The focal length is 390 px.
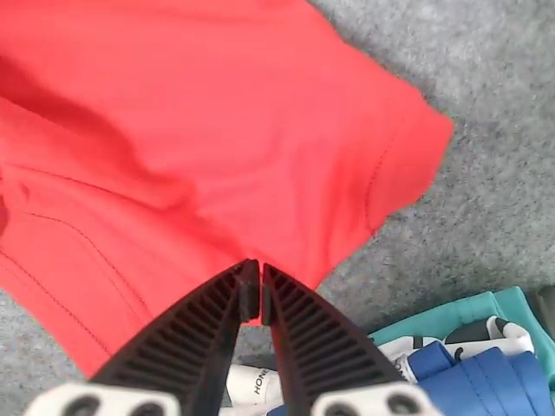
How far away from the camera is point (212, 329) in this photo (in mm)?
97

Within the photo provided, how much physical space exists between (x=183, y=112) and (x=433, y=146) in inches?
4.60

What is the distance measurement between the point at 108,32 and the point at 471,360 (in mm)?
203

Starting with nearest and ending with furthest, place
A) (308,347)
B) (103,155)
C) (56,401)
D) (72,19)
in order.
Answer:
(56,401)
(308,347)
(72,19)
(103,155)

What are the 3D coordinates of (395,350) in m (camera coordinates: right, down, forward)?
(0.055, 0.071, 0.195)

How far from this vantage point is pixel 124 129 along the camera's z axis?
177 millimetres

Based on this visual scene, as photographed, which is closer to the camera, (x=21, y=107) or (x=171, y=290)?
(x=21, y=107)

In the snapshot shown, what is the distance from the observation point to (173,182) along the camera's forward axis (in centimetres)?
18.7

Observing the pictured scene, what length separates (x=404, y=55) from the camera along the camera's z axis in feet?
0.57

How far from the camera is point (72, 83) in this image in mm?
170

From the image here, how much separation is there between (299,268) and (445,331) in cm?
7.8

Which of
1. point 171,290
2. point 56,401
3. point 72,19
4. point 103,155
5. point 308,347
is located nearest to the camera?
point 56,401

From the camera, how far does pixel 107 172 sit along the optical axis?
18.4 centimetres

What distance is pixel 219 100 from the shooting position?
175 millimetres

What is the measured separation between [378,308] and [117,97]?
0.17 metres

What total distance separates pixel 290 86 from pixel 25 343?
202 mm

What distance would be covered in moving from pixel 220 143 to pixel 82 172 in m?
0.07

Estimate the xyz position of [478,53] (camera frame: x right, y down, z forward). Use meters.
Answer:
(0.085, -0.069, 0.173)

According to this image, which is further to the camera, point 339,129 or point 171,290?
point 171,290

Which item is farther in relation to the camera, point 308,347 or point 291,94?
point 291,94

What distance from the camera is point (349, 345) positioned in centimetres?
9.2

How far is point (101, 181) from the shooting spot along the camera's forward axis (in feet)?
0.61

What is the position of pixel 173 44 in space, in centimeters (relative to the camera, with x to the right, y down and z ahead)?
(-4.8, -6.9, 16.6)
